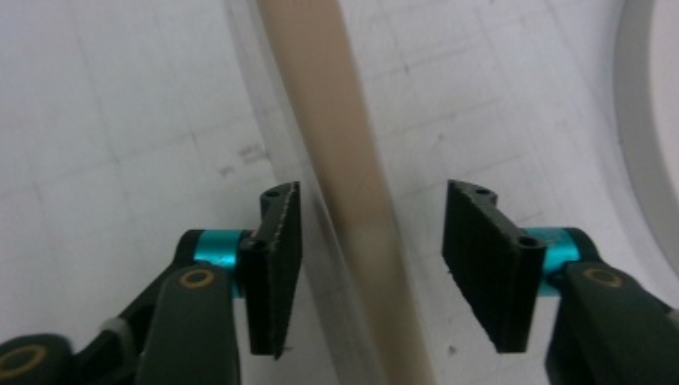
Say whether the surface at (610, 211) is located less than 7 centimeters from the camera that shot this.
no
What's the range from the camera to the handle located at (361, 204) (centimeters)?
11.2 centimeters
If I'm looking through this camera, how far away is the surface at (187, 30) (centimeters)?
11.7 centimeters
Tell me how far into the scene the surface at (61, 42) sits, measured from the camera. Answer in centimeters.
11.4 centimeters
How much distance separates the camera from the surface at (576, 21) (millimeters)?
128 millimeters
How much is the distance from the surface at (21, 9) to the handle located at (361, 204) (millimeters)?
121 millimeters
